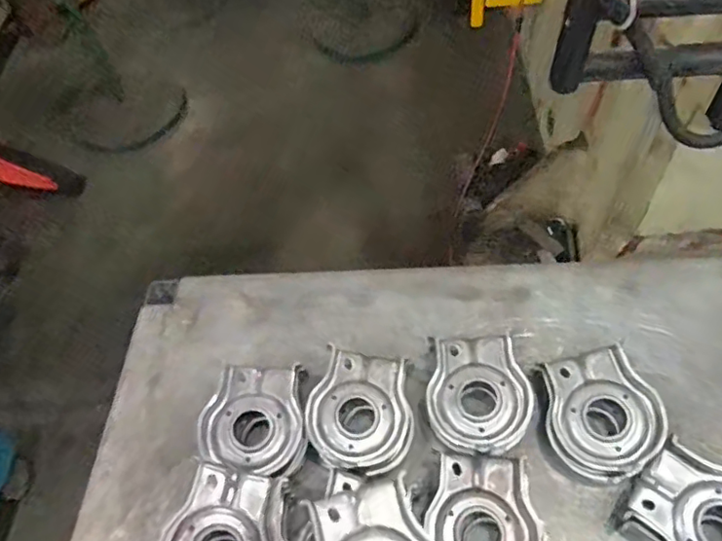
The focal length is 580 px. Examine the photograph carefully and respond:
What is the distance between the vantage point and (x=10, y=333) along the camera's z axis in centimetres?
171.6

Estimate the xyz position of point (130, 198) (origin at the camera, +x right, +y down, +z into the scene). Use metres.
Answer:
(-0.857, -0.267, 2.164)

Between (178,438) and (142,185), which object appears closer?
(178,438)

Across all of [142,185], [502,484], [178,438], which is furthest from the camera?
[142,185]

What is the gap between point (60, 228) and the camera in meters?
1.945

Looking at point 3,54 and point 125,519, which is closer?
point 125,519

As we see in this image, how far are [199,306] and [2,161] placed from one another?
5.685 ft

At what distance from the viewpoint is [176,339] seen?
28.13 inches

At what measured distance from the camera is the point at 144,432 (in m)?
0.645

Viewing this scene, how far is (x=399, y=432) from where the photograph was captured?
1.929 ft

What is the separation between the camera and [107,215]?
200.5 centimetres

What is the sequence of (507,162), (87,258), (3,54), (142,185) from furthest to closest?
(3,54) > (142,185) > (87,258) > (507,162)

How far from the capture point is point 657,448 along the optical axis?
53.8cm

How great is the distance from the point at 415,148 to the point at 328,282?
1310mm

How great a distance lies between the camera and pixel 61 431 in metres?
1.590

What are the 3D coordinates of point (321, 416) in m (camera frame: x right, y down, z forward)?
(-0.041, 0.152, 0.599)

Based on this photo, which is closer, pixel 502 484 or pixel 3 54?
pixel 502 484

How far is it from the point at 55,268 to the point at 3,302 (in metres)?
0.173

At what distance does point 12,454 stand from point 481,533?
1.194 m

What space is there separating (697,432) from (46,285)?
1.817 m

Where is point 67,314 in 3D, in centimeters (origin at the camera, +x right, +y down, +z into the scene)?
(-86.8, 13.1, 173.1)

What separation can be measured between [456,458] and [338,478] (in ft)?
0.382

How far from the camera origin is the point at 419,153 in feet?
6.311
